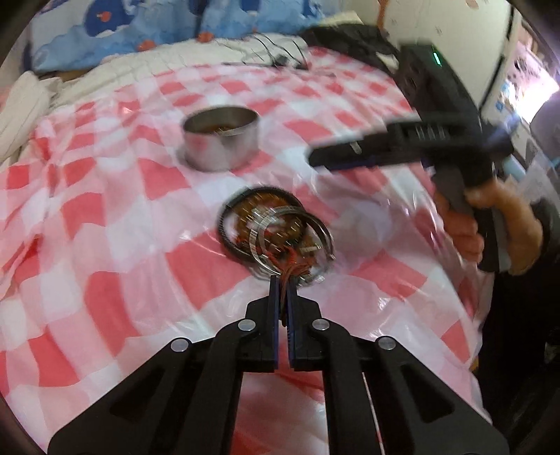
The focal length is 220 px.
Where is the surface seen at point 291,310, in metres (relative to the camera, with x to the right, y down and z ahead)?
(0.006, 0.036, 0.090)

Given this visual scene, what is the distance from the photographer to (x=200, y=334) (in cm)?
12.8

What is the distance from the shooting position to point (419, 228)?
0.219m

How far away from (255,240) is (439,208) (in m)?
0.168

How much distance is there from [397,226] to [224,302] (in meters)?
0.193

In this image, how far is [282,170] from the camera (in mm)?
242

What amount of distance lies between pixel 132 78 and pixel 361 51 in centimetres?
81.5

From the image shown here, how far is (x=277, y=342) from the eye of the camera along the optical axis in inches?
2.92

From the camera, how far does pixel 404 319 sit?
0.462ft

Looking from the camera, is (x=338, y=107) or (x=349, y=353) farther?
(x=338, y=107)

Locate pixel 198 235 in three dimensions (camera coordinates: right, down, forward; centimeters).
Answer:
(-6.7, 0.6, 17.2)

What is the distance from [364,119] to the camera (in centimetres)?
35.7

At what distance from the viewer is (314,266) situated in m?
0.171

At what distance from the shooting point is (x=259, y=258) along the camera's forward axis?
16.5 centimetres

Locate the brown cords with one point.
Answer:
[292,269]

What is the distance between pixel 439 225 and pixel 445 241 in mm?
24

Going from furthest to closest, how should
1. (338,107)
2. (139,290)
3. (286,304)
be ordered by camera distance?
(338,107)
(139,290)
(286,304)

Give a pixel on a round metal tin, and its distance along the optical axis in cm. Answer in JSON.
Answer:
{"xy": [220, 138], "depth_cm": 21.2}

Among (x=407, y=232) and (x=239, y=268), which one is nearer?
(x=239, y=268)
